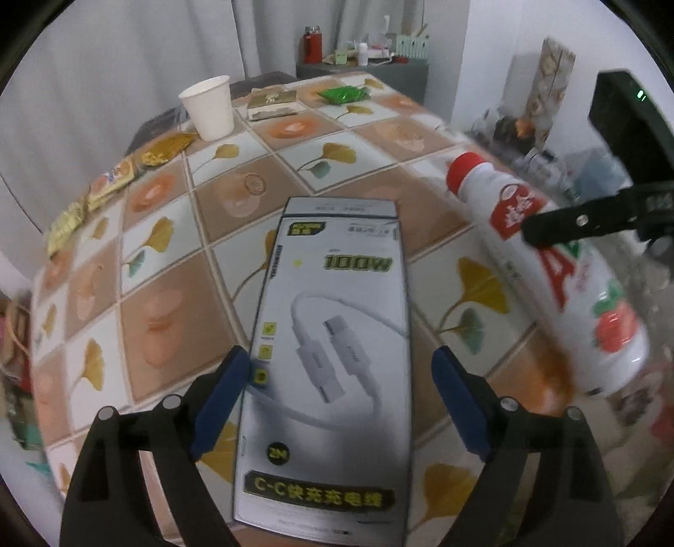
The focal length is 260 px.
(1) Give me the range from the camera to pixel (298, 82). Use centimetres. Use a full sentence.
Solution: Relative to the camera, pixel (298, 82) sits at a depth of 37.6 cm.
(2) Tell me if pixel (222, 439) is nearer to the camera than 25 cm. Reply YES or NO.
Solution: YES
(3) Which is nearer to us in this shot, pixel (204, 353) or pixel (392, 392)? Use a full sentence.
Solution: Between pixel (392, 392) and pixel (204, 353), the nearer to the camera turns out to be pixel (392, 392).
